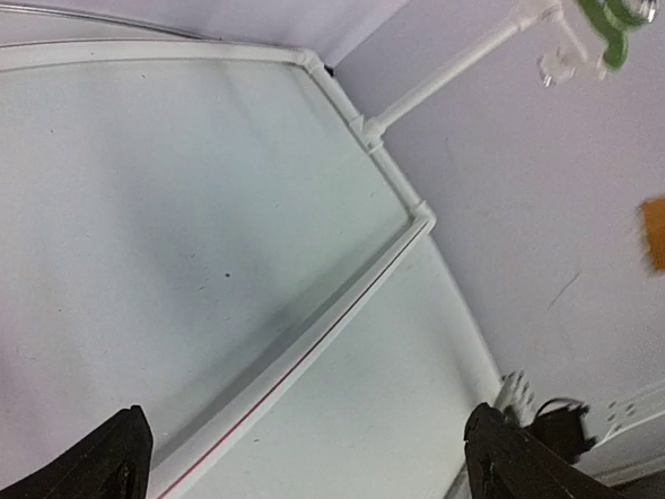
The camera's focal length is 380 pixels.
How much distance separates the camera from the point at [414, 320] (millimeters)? 499
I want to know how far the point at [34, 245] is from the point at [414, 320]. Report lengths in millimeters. 438
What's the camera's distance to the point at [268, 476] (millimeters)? 262
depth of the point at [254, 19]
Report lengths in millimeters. 565
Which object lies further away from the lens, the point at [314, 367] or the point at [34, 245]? point at [314, 367]
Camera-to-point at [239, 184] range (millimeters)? 395
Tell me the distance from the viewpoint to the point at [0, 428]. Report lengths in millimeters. 152
